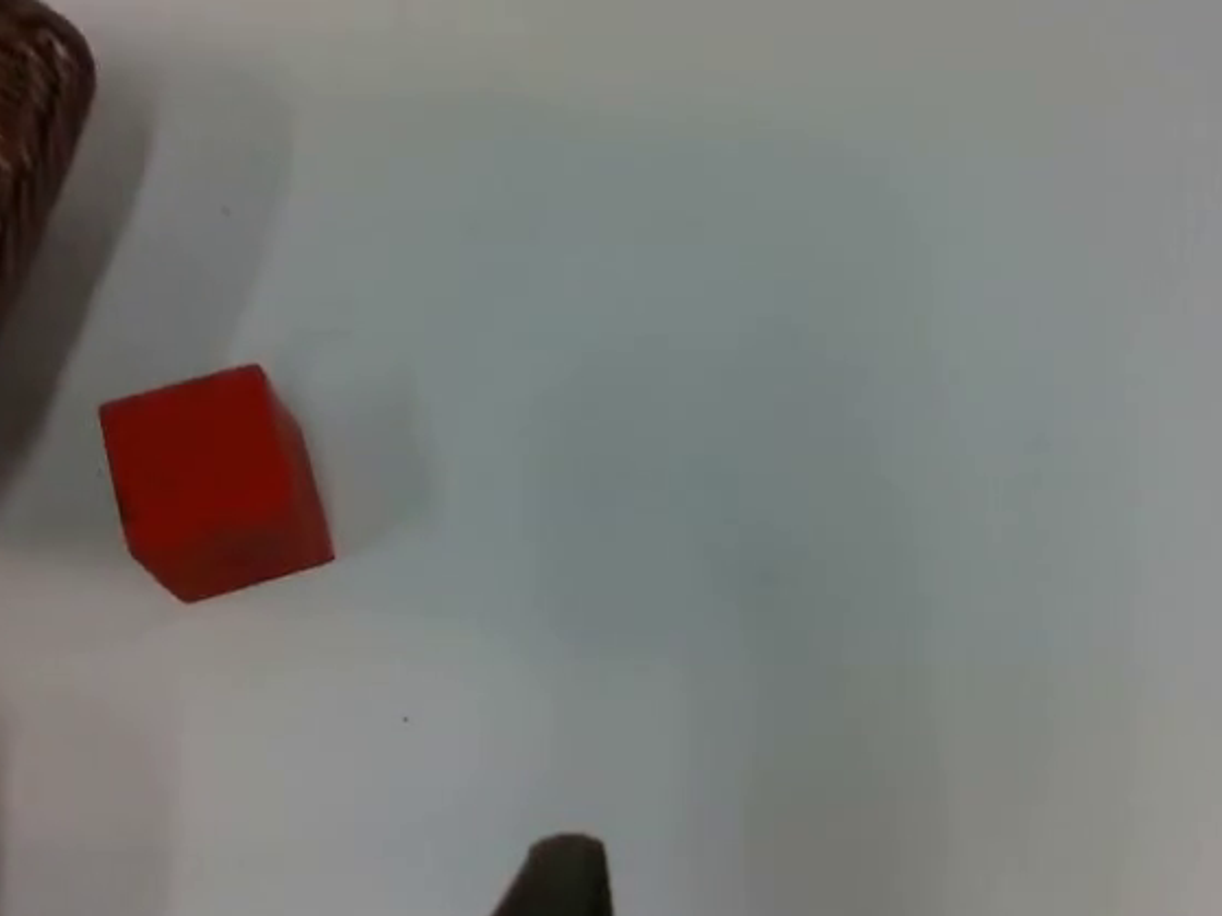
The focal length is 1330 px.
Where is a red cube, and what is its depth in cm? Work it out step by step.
Position in the image: (210, 479)
Edges: (184, 382), (243, 586)
Apparent size = √((243 − 184)² + (586 − 382)²) = 212 px
Actual size ≈ 6.5 cm
Depth = focal length × actual size / apparent size = 1330 × 6.5 / 212 = 40.8 cm
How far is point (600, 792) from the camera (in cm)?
40.1
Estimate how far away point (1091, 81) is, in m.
0.496
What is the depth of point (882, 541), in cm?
43.0
